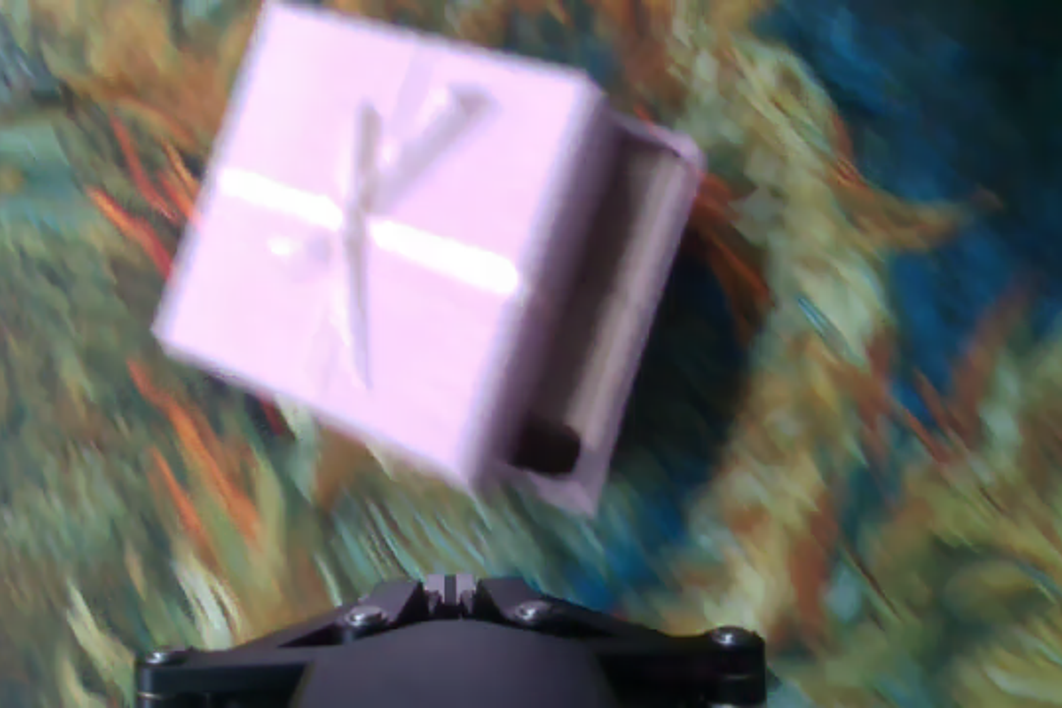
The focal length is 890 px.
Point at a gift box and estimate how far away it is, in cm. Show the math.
Position in the image: (374, 286)
Edge pixels: (205, 188), (639, 313)
Apparent span = √((639 − 205)² + (313 − 188)²) = 452 px
Physical span ≈ 18.9 cm
Depth = focal length × physical span ÷ apparent span = 890 × 18.9 ÷ 452 = 37.2 cm
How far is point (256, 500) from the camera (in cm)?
44.0
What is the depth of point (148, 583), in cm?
44.6
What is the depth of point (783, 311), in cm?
41.6
